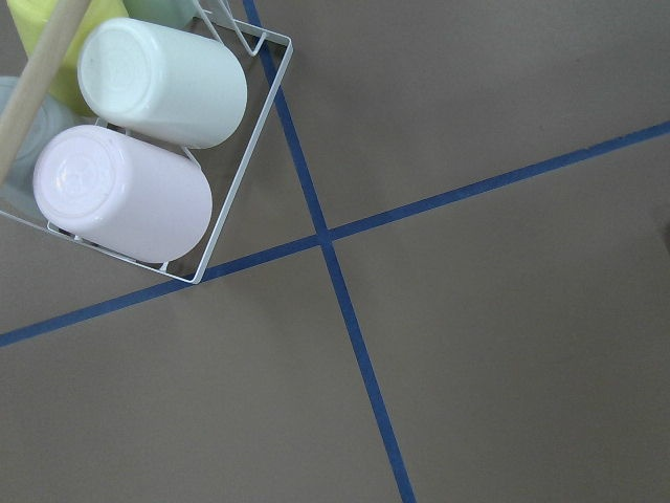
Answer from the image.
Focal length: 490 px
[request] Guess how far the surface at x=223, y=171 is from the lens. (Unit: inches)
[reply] ~16.3 in
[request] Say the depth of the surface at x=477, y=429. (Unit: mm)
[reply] ~376 mm
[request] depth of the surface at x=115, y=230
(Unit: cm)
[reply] ~25.9 cm
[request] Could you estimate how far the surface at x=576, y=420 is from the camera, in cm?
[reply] ~37.5 cm
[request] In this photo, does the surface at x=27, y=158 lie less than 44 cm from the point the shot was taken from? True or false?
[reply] True
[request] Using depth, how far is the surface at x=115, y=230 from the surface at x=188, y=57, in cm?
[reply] ~10.7 cm
